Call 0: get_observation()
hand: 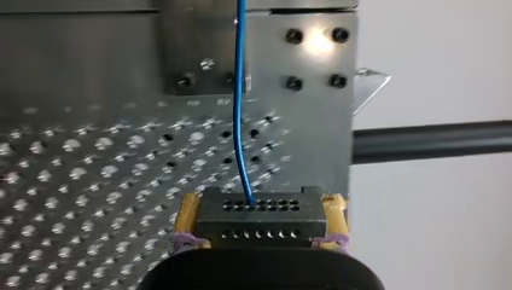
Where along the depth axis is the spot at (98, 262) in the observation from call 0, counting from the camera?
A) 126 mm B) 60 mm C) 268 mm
C
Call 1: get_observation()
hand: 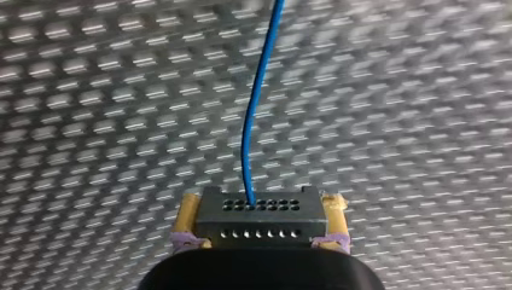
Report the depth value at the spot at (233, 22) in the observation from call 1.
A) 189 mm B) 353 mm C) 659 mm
A
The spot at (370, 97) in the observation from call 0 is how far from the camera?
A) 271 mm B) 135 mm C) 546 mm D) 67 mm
A
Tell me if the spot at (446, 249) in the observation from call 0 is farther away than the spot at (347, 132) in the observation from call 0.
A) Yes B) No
A
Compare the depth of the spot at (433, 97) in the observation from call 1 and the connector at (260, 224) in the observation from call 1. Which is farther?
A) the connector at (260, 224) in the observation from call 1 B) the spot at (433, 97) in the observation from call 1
B
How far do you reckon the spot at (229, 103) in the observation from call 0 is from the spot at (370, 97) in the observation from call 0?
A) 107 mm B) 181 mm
A
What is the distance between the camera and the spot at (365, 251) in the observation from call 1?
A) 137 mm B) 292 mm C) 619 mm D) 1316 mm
B
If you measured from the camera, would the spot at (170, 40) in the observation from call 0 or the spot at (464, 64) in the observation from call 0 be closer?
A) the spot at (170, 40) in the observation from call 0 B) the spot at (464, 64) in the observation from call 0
A
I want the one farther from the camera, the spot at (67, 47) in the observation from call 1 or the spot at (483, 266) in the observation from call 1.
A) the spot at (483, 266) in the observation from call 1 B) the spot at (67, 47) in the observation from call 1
A
